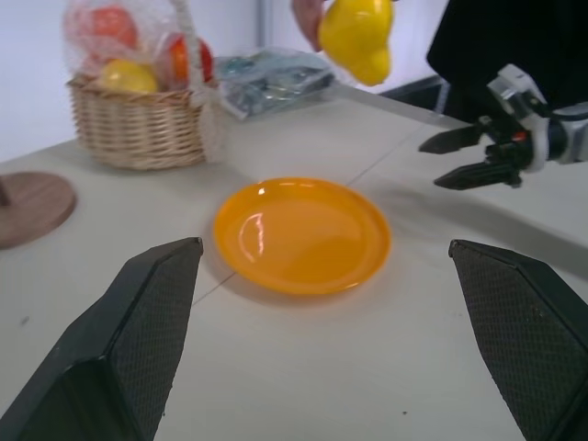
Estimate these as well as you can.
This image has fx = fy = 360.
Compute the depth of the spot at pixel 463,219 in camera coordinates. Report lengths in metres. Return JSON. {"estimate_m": 0.453}
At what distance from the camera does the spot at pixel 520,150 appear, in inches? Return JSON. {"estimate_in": 14.6}
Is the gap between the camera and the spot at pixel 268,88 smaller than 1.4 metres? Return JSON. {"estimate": true}
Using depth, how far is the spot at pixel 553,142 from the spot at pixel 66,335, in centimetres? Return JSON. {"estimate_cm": 43.4}
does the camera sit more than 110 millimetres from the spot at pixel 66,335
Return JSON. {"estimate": false}
